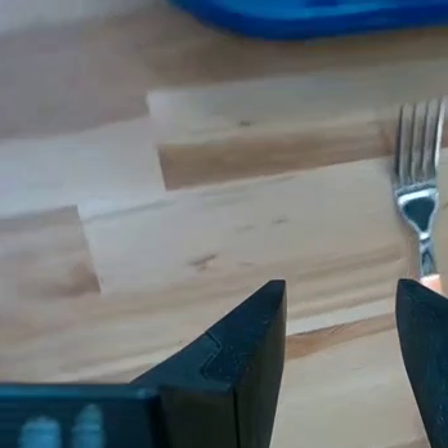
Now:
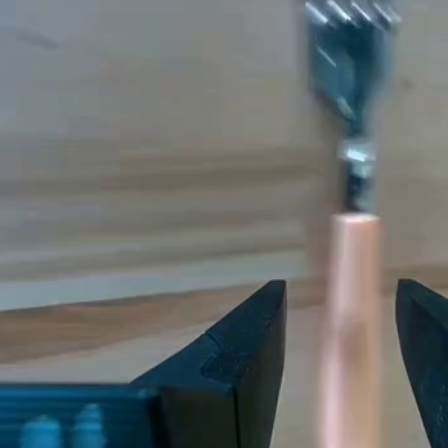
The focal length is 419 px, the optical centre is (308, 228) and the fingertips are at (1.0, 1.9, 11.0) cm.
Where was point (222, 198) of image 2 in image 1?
[356, 276]
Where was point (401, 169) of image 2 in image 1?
out of view
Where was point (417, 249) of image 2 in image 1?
out of view
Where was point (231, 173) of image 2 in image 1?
[360, 263]
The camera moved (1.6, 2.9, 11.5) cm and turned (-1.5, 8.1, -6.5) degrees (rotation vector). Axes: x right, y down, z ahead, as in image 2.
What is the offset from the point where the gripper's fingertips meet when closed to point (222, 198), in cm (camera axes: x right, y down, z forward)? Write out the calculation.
Same point in image 1: (356, 276)
Lens distortion: small
Corrected for the turn = (356, 276) rotated by (1.5, -8.1, 6.5) degrees = (292, 266)
Disparity in x = 292 - 222 = 70 px
Pixels from centre = 292 - 308 = -16 px
Depth = (focal length × move right - pixels from centre × move ahead) / disparity = (419 × 1.6 - (-16) × 11.5) / 70 = (670.4 - (-184)) / 70 = 854.4 / 70 = 12.2 cm
Right of the camera = (x - centre x) × depth / focal length = (222 - 308) × 12.2 / 419 = -2.5 cm
Down from the camera = (y - centre y) × depth / focal length = (198 - 228) × 12.2 / 419 = -0.9 cm
From the fingertips = (right, down, depth) - fingertips = (-2.5, -0.9, 12.2) - (1.0, 1.9, 11.0) = (-3.5, -2.8, 1.2) cm
Would closing now pinch that exact spot? no
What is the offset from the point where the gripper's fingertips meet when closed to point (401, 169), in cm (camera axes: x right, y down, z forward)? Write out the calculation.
Same point in image 1: out of view, so can't triangulate
Estimated depth ≈ 12.9 cm
Right of the camera = (x - centre x) × depth / focal length = (401 - 308) × 12.9 / 419 = 2.9 cm
Down from the camera = (y - centre y) × depth / focal length = (169 - 228) × 12.9 / 419 = -1.8 cm
From the fingertips = (right, down, depth) - fingertips = (2.9, -1.8, 12.9) - (1.0, 1.9, 11.0) = (1.9, -3.7, 1.9) cm
Would closing now pinch that exact spot? no
